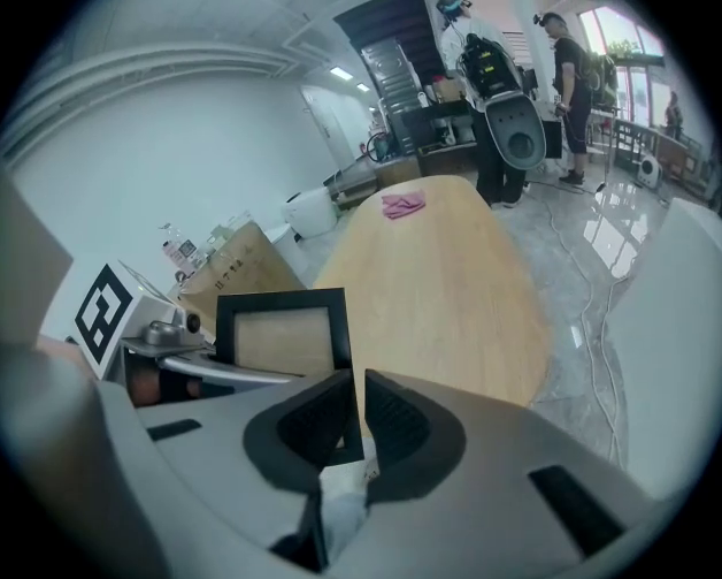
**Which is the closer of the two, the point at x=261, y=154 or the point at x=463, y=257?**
It looks like the point at x=463, y=257 is nearer.

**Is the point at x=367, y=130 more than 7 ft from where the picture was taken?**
Yes.

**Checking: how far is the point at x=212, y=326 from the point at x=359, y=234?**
About 2.7 ft.

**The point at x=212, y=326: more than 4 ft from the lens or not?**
No.

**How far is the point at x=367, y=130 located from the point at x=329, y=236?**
Around 19.6 ft.

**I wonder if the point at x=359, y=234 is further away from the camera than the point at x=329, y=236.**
No.

